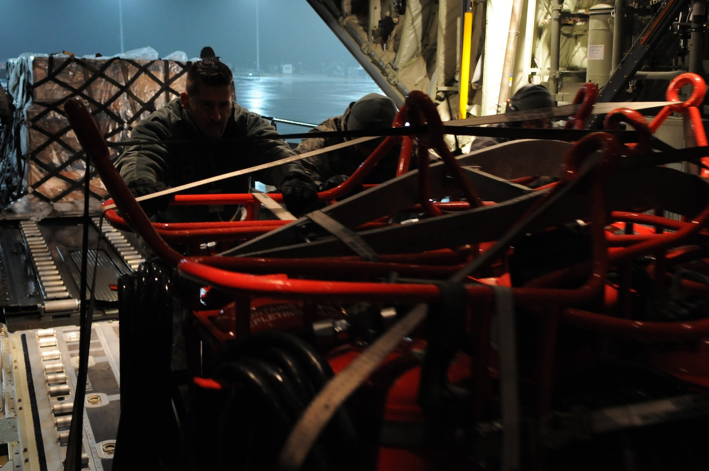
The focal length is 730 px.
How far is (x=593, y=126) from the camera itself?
582cm

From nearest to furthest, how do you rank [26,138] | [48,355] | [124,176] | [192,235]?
[192,235] < [124,176] < [48,355] < [26,138]

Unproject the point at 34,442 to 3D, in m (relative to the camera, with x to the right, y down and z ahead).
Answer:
(-1.42, 0.92, 3.33)

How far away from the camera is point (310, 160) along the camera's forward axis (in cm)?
402

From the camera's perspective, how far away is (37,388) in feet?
12.8

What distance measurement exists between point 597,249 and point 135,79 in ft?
25.8

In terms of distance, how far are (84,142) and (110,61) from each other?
7208 millimetres

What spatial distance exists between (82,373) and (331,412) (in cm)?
91

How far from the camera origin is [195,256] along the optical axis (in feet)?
7.14

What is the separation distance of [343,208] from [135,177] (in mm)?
1541

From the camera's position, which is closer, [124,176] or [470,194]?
[470,194]

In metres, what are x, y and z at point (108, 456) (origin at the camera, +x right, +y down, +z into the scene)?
(-1.07, 0.96, 3.25)

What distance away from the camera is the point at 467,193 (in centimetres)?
218

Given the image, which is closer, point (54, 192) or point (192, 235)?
point (192, 235)

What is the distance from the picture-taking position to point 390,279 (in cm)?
145

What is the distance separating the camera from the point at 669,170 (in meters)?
1.90

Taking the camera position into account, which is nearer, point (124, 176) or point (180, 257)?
point (180, 257)

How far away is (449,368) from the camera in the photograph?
1.65m

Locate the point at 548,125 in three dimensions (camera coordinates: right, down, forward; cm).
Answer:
(109, -62, 400)

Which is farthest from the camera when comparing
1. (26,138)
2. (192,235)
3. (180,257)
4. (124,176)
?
(26,138)

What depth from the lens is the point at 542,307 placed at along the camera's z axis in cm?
139

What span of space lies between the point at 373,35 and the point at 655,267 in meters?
9.31

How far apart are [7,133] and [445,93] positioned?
570cm
